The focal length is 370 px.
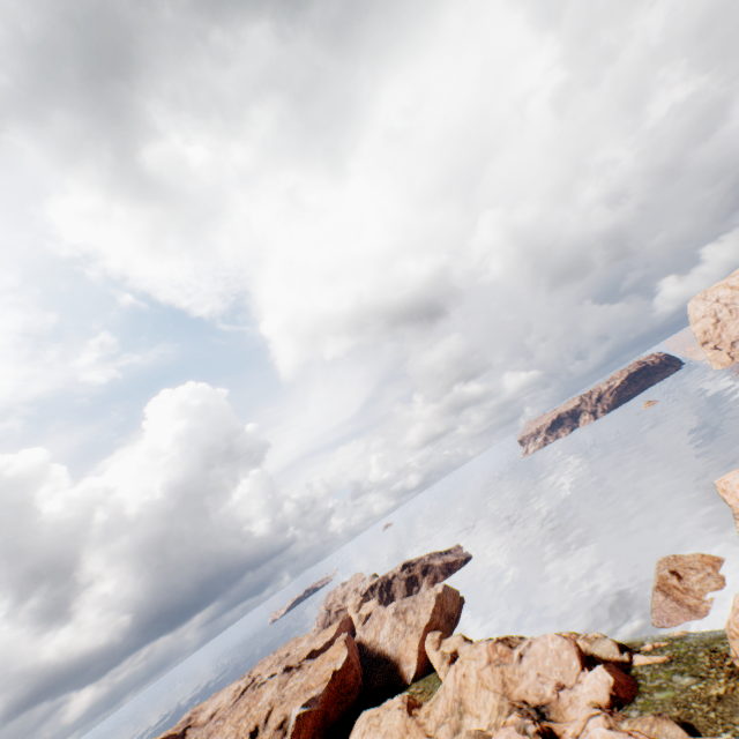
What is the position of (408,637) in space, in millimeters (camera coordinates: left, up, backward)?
(-7753, -53811, -74062)

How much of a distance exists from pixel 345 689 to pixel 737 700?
58.4m

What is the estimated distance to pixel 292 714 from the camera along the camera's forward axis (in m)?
56.9

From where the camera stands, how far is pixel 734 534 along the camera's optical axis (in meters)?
53.5

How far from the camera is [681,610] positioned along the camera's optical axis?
45594mm

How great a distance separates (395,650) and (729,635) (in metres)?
60.7

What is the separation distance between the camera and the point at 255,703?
7675cm

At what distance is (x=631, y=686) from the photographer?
35.6 meters

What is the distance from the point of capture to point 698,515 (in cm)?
6328

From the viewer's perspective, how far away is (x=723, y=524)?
187ft

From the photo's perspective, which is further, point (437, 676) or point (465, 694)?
point (437, 676)

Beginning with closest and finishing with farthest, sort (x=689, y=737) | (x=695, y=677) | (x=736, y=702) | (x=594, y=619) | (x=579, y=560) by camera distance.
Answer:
(x=689, y=737), (x=736, y=702), (x=695, y=677), (x=594, y=619), (x=579, y=560)

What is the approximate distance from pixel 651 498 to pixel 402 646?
61.0 m

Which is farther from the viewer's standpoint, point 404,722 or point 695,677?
point 404,722

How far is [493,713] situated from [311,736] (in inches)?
1297

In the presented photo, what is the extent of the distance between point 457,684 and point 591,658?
15759 mm

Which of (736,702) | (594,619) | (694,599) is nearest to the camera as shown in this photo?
(736,702)

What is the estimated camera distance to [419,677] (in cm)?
6650

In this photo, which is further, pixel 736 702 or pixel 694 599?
pixel 694 599

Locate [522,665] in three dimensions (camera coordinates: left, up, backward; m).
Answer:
(-17.43, -33.74, -42.09)

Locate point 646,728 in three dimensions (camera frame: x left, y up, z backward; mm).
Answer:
(-21740, -28185, -29047)

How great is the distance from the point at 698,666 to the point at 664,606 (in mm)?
14221

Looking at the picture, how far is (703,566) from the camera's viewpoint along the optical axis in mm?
50156
